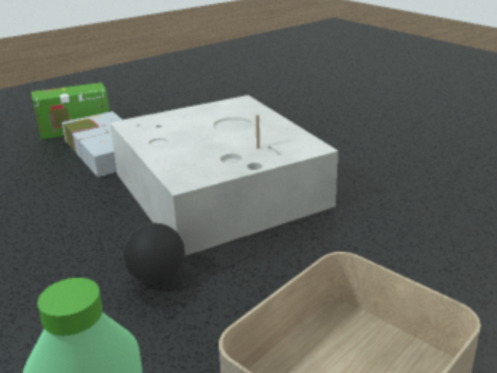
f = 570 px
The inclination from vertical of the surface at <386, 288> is 0°.
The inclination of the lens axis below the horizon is 29°.
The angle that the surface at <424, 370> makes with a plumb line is 90°.
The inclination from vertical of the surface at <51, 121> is 0°.
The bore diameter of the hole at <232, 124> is 5 cm.
